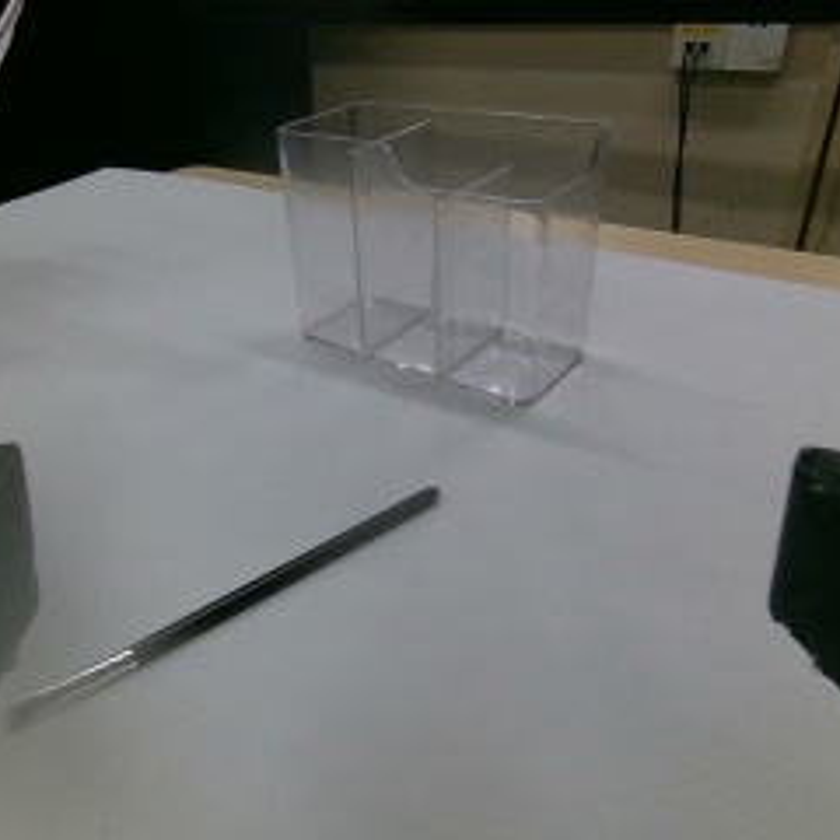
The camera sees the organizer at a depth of 11 inches.
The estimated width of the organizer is 5 inches.
